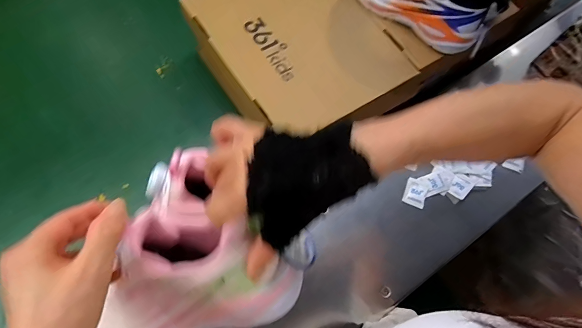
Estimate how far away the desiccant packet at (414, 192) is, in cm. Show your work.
Opposite edges: (421, 176), (421, 209)
Real size ≈ 5.3 cm
Size in pixels = 209 - 176 = 33 px
Focal length ≈ 350 px
Distance from the camera = focal length * real size / size in pixels = 350 * 5.3 / 33 = 56.2 cm
